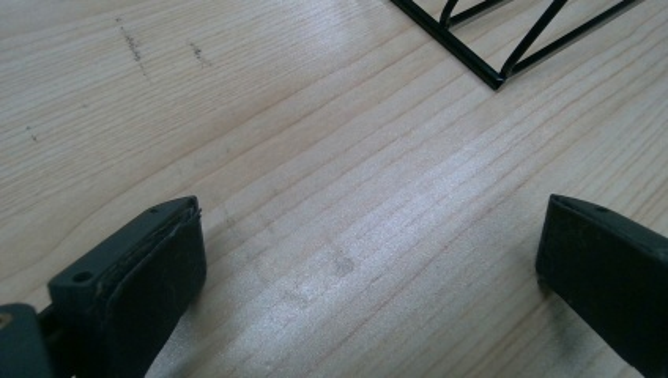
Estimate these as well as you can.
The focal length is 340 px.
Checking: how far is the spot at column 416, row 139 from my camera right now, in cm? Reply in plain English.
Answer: The depth of the spot at column 416, row 139 is 11.9 centimetres.
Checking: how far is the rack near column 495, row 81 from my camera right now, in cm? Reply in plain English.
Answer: The depth of the rack near column 495, row 81 is 13.0 centimetres.
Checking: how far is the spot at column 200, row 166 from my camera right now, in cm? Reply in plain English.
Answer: The depth of the spot at column 200, row 166 is 11.6 centimetres.
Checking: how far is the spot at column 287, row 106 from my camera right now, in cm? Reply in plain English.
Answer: The depth of the spot at column 287, row 106 is 12.7 centimetres.
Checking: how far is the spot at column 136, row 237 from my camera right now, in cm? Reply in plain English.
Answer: The depth of the spot at column 136, row 237 is 6.4 centimetres.
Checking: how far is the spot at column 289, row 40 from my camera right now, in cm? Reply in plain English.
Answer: The depth of the spot at column 289, row 40 is 14.0 centimetres.
